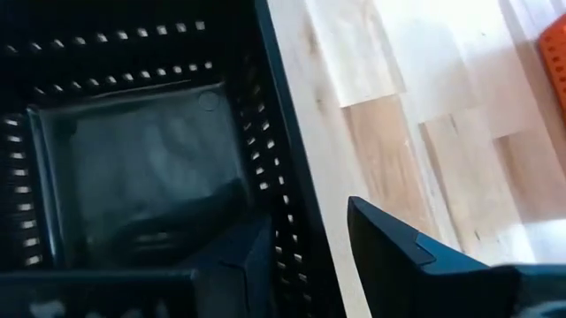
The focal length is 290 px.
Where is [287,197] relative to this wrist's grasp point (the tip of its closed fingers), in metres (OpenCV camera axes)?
(-0.011, -0.005, 0.000)

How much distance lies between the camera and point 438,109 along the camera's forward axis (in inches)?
7.04

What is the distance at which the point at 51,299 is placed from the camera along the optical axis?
3.5 cm

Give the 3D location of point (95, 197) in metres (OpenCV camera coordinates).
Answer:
(-0.093, 0.018, 0.139)

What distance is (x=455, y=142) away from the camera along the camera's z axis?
178mm

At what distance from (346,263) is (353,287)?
0.013 m

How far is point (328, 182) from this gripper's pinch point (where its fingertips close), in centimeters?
5.2

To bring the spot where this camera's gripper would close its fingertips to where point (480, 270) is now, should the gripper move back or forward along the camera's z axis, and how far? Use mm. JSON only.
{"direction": "back", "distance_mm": 64}

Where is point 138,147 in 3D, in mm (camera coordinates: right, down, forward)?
(-76, -7, 145)

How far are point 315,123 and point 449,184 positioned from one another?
90 mm

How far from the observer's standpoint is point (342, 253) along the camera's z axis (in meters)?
0.155

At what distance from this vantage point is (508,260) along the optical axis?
17.2 cm

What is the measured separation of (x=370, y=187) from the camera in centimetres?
16.3

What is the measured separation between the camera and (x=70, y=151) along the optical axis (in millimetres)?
141

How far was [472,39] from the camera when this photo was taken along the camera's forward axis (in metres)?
0.192

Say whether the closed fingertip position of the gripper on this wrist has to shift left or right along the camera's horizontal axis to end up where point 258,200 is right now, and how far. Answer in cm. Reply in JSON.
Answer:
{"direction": "left", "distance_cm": 2.5}

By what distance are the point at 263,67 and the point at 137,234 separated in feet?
0.329

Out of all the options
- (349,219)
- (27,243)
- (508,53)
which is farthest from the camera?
(508,53)

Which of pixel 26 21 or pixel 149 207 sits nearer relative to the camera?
pixel 26 21

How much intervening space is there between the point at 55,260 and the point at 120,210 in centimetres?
3.5

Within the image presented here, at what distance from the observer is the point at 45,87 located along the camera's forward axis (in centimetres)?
13.5

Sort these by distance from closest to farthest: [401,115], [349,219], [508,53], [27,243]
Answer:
[349,219]
[27,243]
[401,115]
[508,53]

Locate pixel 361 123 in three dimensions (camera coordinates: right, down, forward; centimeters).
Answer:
(4.3, -2.2, 16.8)

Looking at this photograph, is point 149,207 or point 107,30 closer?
point 107,30

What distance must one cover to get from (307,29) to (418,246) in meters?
0.144

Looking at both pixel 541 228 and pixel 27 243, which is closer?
pixel 27 243

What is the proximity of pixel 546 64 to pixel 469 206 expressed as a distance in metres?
0.118
